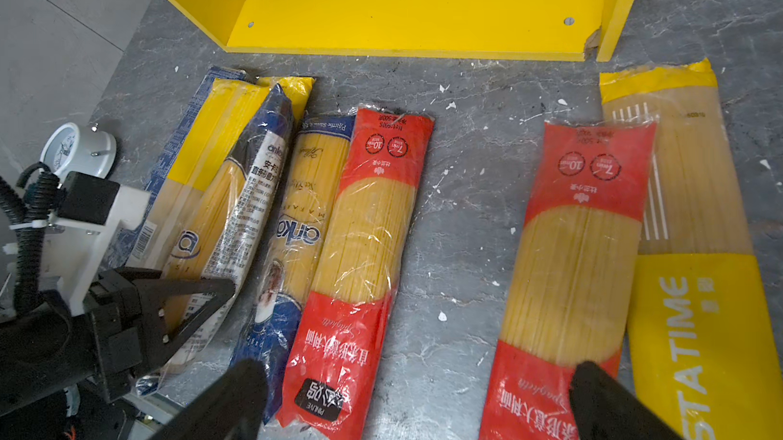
Q1. In an unaltered print of this photo, which half, right or left, should you tell a friend to check for the yellow-topped pack at pixel (211, 127)?
A1. Left.

Q2. To approach the yellow-topped pack at pixel (211, 127) from its side facing away from the gripper, should you come in from the right or left, in the camera's view?
A2. Left.

